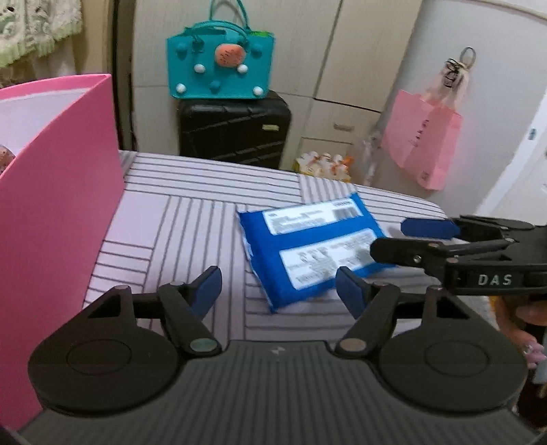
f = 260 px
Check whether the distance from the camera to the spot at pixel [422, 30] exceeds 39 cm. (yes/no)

Yes.

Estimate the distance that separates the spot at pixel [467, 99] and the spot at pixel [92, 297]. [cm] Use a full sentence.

As the crow flies, the spot at pixel [467, 99] to the spot at pixel [92, 297] is 93.3 cm.

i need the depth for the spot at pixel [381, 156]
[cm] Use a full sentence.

From the look of it, the spot at pixel [381, 156] is 100.0 cm from the camera.

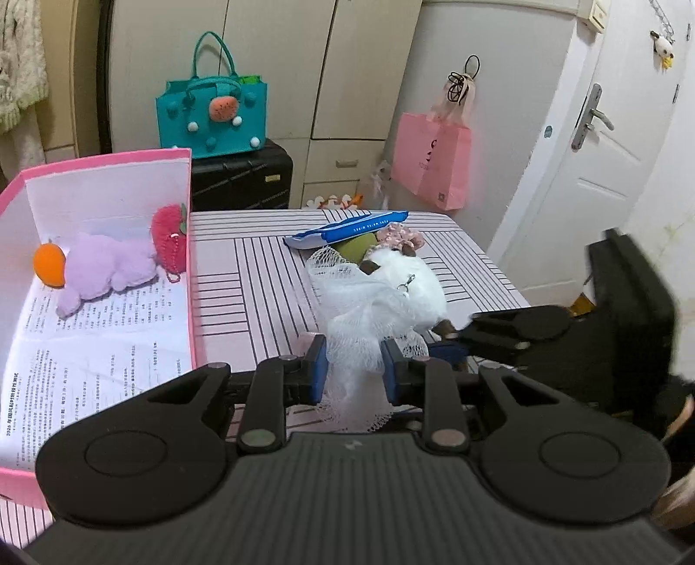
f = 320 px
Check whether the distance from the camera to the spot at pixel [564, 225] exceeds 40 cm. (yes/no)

Yes.

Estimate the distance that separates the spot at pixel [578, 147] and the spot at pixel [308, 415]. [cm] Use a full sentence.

As the crow flies, the spot at pixel [578, 147] to the spot at pixel [308, 415] is 99.0 cm.

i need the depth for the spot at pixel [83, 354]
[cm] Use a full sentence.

From the look of it, the spot at pixel [83, 354] is 19.0 cm from the camera.

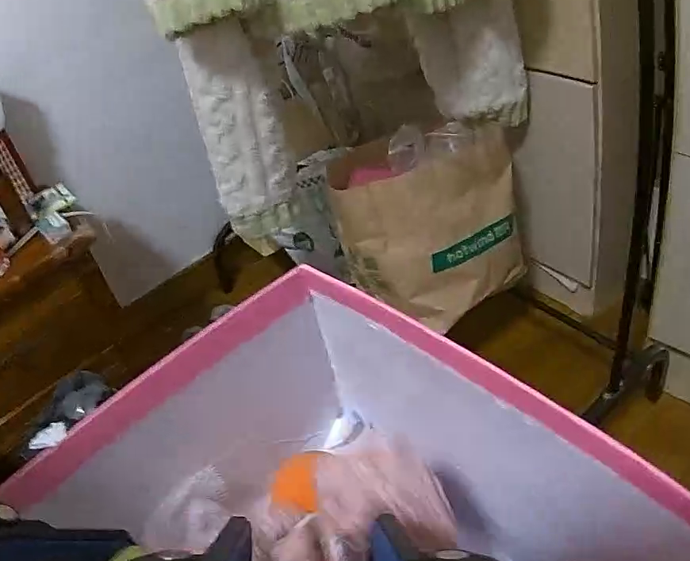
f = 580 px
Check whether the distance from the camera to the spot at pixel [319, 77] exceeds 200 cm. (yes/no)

No.

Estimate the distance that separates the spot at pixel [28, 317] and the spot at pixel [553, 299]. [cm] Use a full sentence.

As the crow flies, the spot at pixel [28, 317] to the spot at pixel [553, 299] is 105.5 cm.

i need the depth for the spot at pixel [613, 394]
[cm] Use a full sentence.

From the look of it, the spot at pixel [613, 394] is 91.0 cm from the camera.

